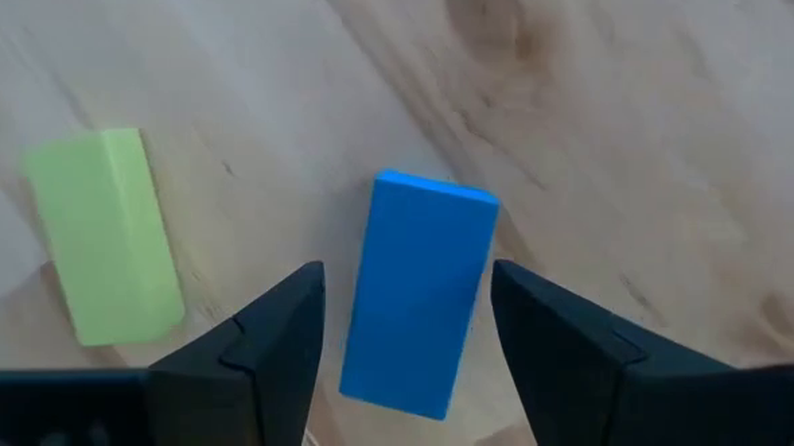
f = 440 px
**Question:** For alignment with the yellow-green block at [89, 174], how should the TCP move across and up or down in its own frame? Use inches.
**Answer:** The gripper should go 3.5 inches left and 0.8 inches up.

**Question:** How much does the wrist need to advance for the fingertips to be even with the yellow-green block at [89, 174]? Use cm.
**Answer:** The yellow-green block at [89, 174]: 2.0 centimetres.

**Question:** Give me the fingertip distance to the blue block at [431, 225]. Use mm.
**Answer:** The gap is 15 millimetres.

